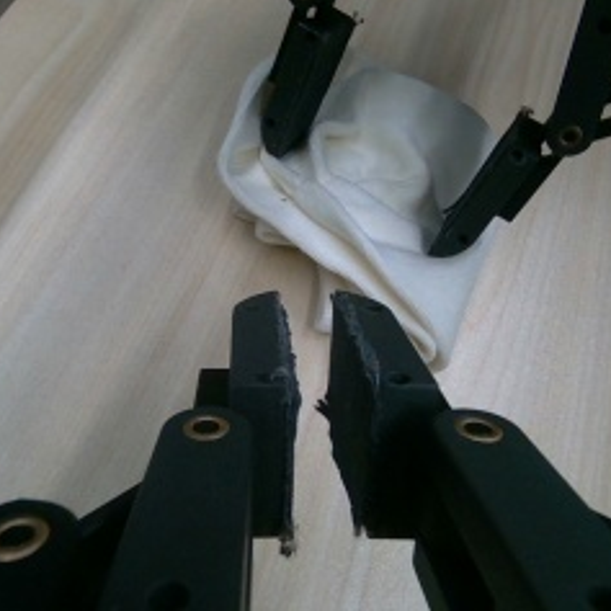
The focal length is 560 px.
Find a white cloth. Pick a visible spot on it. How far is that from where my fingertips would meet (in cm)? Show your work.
Where the fingertips would meet: at (305, 339), depth ≈ 11.4 cm
White cloth: at (346, 202), depth ≈ 16.0 cm
Forward = object depth − fingertip depth = 16.0 − 11.4 = 4.6 cm
Right of the fingertips ≈ 1.6 cm
Down from the fingertips ≈ -3.6 cm
Total distance = √(forward² + right² + down²) = √(4.6² + 1.6² + (-3.6)²) = 6.1 cm
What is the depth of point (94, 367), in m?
0.150
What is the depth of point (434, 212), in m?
0.170
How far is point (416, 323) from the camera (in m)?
0.147
